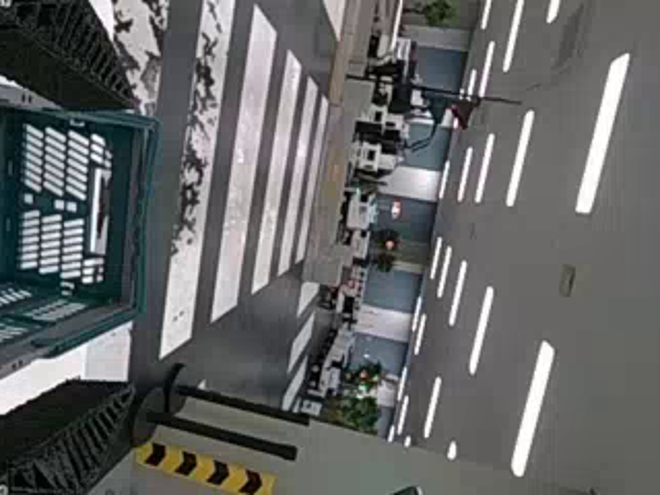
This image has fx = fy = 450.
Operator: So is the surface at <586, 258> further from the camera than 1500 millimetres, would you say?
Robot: Yep
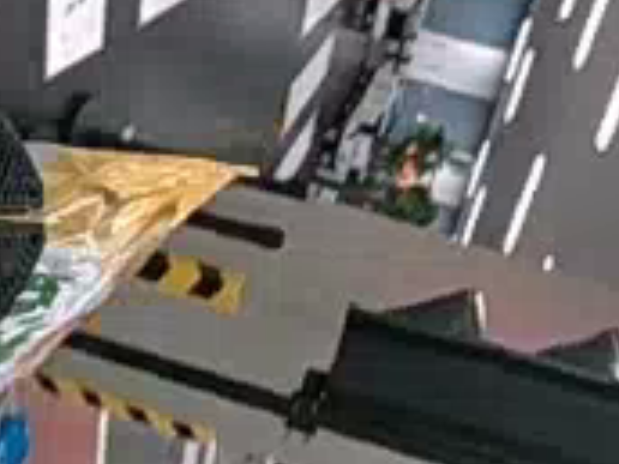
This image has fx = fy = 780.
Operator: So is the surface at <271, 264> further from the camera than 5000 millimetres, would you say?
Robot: Nope
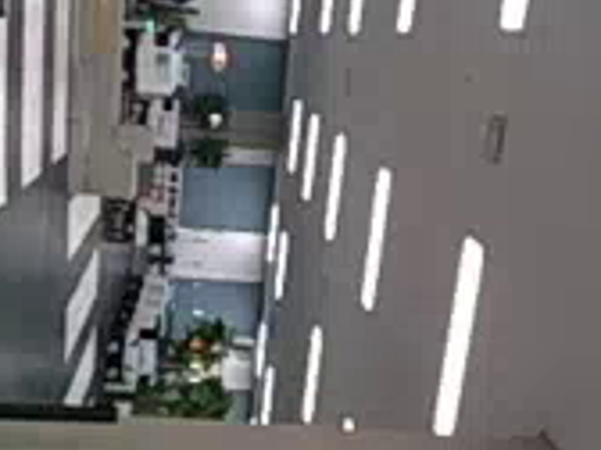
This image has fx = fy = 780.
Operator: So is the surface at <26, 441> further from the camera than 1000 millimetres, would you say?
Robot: Yep
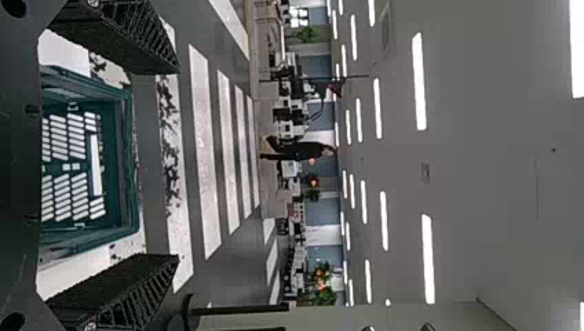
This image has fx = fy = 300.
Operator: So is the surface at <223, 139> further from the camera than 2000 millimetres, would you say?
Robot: Yep
